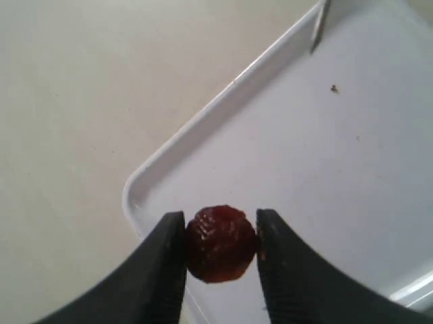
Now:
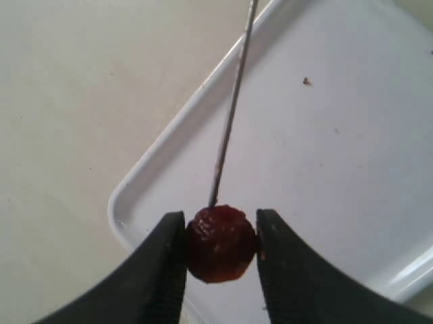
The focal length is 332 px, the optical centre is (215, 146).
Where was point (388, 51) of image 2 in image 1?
[418, 68]
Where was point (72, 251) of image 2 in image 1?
[82, 228]
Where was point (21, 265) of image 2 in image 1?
[30, 236]
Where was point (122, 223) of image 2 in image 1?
[137, 205]
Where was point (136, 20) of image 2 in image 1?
[180, 16]
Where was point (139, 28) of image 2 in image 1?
[181, 23]
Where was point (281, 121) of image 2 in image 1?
[305, 125]
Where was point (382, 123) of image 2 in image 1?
[404, 136]
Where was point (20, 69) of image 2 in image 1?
[65, 50]
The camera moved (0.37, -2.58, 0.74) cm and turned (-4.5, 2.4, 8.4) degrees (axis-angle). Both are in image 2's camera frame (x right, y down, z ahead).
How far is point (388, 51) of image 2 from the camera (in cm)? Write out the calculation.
Match in image 1: (418, 68)
Lens distortion: small
With the camera's turn undone = (418, 68) rotated by (4.5, -2.4, -8.4) degrees = (389, 14)
Disparity in y = 14 - 51 = -37 px
Pixels from centre = 14 - 146 = -132 px
Depth = (focal length * move down - pixels from centre * move ahead) / disparity = (332 * (-2.58) - (-132) * 0.74) / (-37) = (-856.56 - (-97.68)) / (-37) = -758.88 / (-37) = 20.5 cm
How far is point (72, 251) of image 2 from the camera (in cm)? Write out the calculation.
Match in image 1: (82, 228)
Lens distortion: small
With the camera's turn undone = (82, 228) rotated by (4.5, -2.4, -8.4) degrees = (80, 221)
Disparity in y = 221 - 251 = -30 px
Pixels from centre = 221 - 146 = 75 px
Depth = (focal length * move down - pixels from centre * move ahead) / disparity = (332 * (-2.58) - 75 * 0.74) / (-30) = (-856.56 - 55.5) / (-30) = -912.06 / (-30) = 30.4 cm
